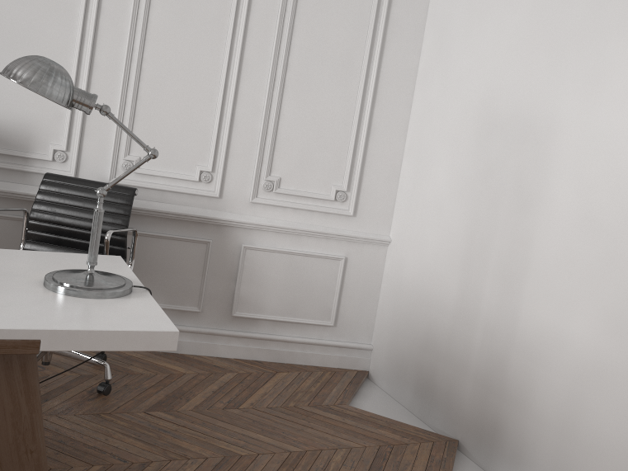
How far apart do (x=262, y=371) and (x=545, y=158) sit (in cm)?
191

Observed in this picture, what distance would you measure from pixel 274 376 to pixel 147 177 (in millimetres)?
1266

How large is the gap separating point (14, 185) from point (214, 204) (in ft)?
3.36

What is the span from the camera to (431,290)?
3.80 meters

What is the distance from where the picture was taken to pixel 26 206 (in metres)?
3.86

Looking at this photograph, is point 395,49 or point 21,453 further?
point 395,49

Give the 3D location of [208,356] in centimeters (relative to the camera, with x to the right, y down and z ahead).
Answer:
(-58, 67, 413)

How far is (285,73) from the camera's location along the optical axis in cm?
394

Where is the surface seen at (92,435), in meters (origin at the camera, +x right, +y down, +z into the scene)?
(-0.89, 0.80, 3.02)

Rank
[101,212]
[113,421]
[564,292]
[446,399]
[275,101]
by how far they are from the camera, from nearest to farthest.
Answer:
1. [101,212]
2. [564,292]
3. [113,421]
4. [446,399]
5. [275,101]

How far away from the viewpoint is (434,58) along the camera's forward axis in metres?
3.92

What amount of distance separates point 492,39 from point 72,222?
2223 mm

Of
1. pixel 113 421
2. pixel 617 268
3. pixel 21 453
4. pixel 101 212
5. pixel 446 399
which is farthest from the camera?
pixel 446 399

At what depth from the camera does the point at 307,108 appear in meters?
4.00

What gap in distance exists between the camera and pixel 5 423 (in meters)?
2.01

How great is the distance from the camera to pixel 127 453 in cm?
292

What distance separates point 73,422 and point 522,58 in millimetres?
2513

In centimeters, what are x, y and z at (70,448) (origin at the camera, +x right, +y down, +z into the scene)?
(-93, 81, 289)

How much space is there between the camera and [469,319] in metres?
3.50

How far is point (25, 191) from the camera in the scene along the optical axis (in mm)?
3801

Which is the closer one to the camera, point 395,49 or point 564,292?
point 564,292

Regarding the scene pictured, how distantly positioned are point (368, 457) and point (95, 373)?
141 centimetres
